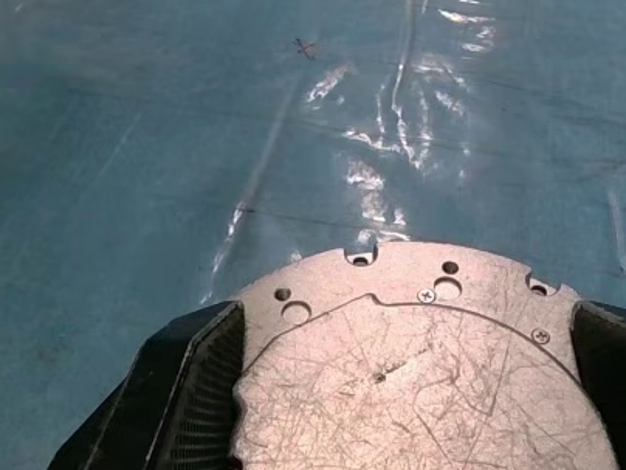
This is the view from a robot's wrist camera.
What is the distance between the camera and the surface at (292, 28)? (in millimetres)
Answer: 225
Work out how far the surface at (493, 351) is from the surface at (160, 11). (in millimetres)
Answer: 192
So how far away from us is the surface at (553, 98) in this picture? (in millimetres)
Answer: 200
